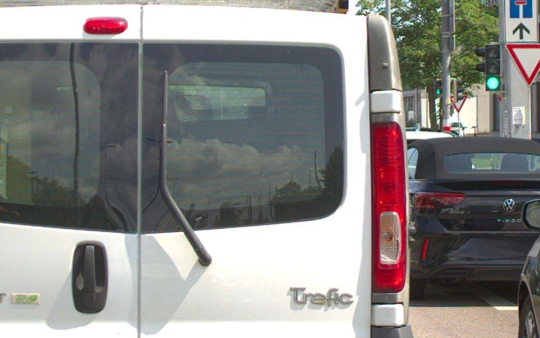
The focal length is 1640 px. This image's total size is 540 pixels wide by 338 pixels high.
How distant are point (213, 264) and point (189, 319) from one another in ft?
0.67

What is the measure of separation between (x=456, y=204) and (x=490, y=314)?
1.02 meters

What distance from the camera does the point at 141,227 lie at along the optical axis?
515 centimetres

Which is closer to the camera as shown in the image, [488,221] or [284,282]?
[284,282]

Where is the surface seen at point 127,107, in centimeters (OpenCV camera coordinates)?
(-46, -20, 525)

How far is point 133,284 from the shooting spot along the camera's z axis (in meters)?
5.17

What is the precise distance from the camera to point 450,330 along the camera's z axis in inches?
520

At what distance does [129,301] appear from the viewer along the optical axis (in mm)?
5227

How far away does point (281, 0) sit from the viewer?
5470mm

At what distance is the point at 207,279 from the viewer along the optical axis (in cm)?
524

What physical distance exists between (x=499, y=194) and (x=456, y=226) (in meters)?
0.48

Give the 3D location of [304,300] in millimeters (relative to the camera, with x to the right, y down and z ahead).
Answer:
(108, 416, 5250)

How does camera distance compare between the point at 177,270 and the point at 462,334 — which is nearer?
the point at 177,270

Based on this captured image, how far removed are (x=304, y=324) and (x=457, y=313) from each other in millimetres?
9302

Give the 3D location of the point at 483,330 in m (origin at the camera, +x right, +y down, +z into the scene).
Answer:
(1.71, 1.28, 13.20)

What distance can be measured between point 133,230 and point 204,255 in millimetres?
245

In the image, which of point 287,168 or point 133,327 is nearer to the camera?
point 133,327

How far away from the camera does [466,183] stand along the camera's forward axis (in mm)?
14829

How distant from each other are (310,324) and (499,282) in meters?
9.66

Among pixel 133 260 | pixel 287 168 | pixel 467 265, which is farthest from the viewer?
pixel 467 265

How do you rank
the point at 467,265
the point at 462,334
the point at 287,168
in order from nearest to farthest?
the point at 287,168
the point at 462,334
the point at 467,265

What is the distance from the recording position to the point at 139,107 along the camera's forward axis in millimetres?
5265

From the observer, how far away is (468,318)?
14018mm
